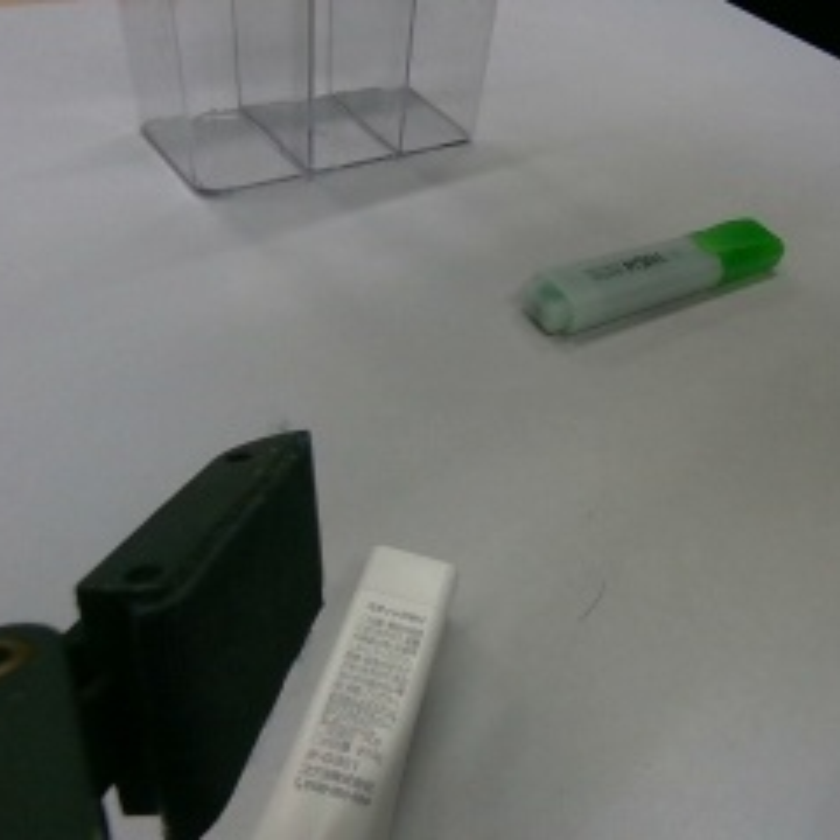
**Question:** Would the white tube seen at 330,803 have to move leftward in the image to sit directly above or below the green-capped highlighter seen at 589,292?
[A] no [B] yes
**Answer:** A

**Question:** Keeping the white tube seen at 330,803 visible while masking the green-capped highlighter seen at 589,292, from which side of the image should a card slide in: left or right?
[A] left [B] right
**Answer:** B

